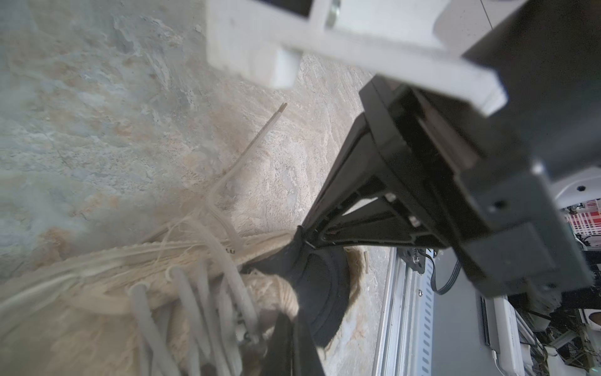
Tell me which of the point at (111,83) and the point at (270,39) sits nearer to the lens. Answer in JSON.
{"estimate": "point at (270,39)"}
Camera distance of the point at (179,20) in metres? Answer in JSON.
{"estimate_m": 0.198}
Depth estimate for the point at (403,323), please. (Unit: metres) Answer in JSON.
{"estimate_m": 0.301}
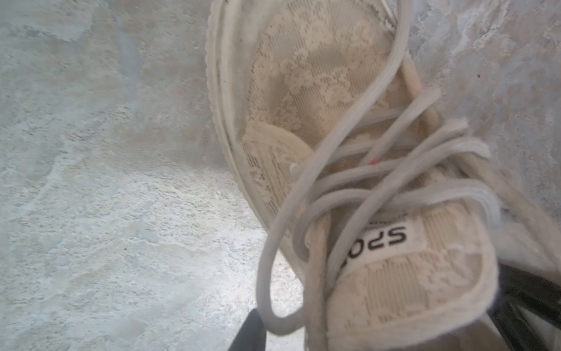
Camera distance of the point at (404,6) in metres? Answer in JSON.
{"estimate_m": 0.135}
Depth estimate for the point at (363,11), please. (Unit: metres) Answer in JSON.
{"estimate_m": 0.137}
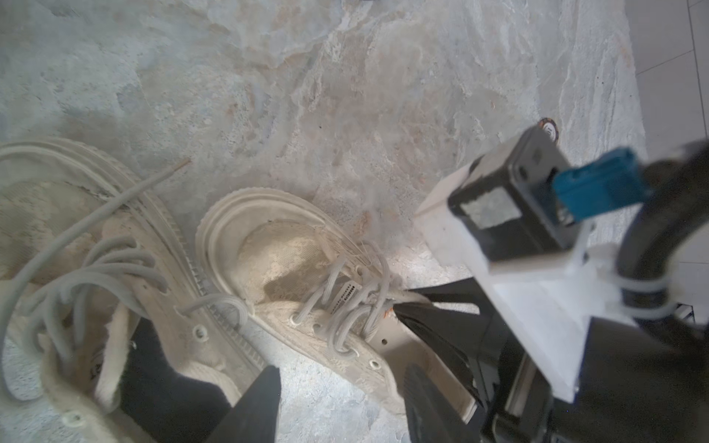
Camera distance of the point at (129,379) in metres? Answer in JSON.
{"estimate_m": 0.124}
Depth estimate for the point at (337,321), please. (Unit: metres) Answer in JSON.
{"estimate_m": 0.168}
